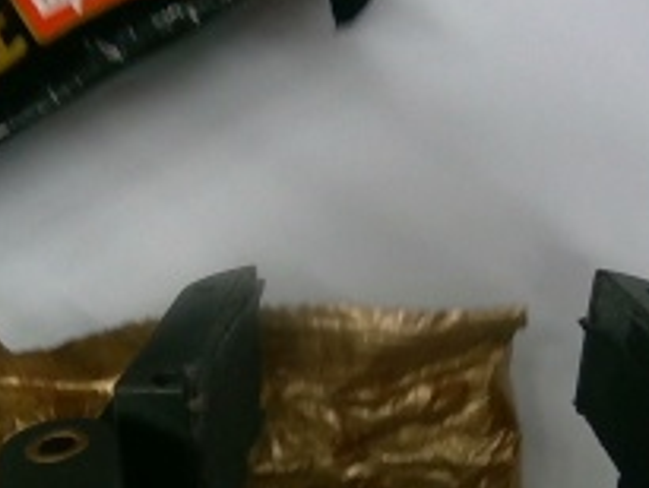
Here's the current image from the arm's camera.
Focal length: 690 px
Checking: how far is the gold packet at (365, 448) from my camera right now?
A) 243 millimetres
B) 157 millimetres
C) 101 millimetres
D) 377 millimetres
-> C) 101 millimetres
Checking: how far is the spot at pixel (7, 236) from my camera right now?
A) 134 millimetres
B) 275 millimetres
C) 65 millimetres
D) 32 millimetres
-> A) 134 millimetres
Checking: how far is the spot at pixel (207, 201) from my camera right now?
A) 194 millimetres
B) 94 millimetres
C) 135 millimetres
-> C) 135 millimetres
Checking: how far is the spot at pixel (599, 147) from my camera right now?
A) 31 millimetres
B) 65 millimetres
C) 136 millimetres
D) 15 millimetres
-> C) 136 millimetres
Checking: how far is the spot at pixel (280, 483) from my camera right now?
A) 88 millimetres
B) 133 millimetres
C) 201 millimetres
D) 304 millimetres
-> A) 88 millimetres
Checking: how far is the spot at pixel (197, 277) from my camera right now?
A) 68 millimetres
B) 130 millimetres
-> B) 130 millimetres
